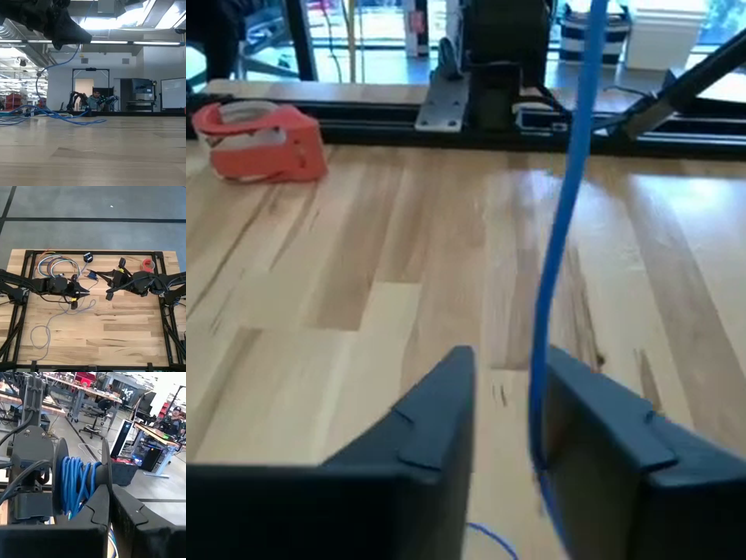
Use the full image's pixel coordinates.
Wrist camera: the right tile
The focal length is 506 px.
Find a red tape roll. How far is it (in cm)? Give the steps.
Location: (259, 140)
Opposite edges: (200, 141), (322, 141)
Size in the image = 322 - 200 = 122 px
Real size ≈ 11.8 cm
Depth = focal length × real size / size in the image = 506 × 11.8 / 122 = 48.9 cm
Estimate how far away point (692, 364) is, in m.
0.339
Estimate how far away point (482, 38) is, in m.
0.492
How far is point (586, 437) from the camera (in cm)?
6.9
